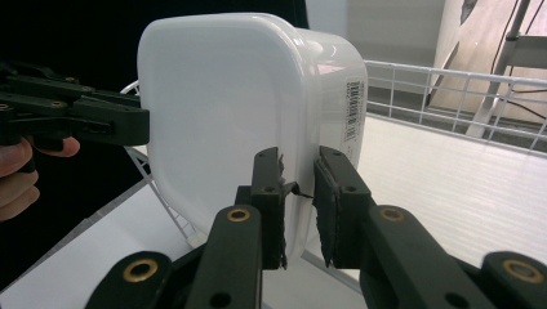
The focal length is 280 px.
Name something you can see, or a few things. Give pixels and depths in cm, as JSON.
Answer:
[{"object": "barcode label", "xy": [352, 110], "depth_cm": 13.2}]

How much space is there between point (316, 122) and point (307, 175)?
0.021 metres

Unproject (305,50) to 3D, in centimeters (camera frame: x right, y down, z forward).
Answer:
(1.1, -3.6, 9.8)

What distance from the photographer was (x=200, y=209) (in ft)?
0.593

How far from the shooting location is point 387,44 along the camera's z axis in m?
1.564

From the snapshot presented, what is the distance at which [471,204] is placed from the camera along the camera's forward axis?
0.176 metres

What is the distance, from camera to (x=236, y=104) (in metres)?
0.133

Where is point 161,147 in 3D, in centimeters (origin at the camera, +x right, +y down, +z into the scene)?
(-7.5, -0.5, 18.9)

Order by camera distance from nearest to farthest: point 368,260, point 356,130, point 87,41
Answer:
point 368,260 < point 356,130 < point 87,41

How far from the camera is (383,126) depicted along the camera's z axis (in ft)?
0.819

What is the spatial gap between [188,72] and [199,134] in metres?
0.035

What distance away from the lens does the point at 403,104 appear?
168.8 cm

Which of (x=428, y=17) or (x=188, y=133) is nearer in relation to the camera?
(x=188, y=133)

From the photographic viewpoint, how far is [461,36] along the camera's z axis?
6.588 feet

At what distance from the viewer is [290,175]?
110 mm

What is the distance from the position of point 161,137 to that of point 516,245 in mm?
219

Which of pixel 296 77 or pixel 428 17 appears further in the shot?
pixel 428 17

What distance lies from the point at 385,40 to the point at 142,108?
1.661 m
